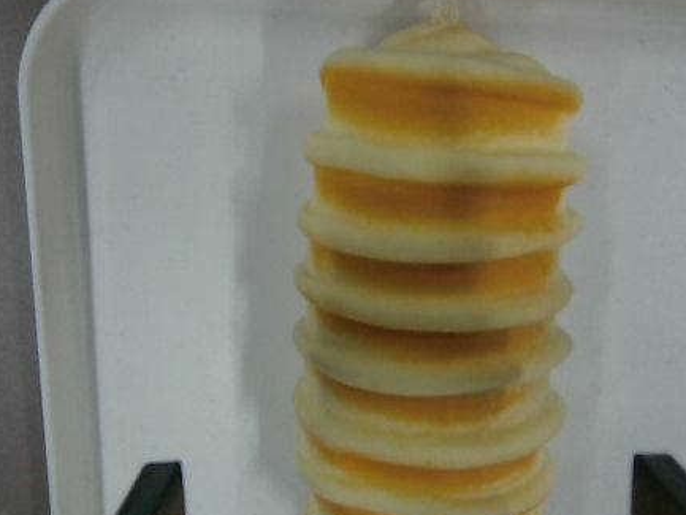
How far does the camera sit from the spot at <167, 103>? A rough figure will do. Say it as you would aloud.

one hundred eighty-four millimetres

Report the depth value at the spot at <444, 357>. A rough figure will do. Say it as you would aloud.

one hundred sixty-three millimetres

how far away is the spot at <509, 393> from the camera in this shot
A rough figure will do. Say it as you would aloud.

one hundred seventy-one millimetres

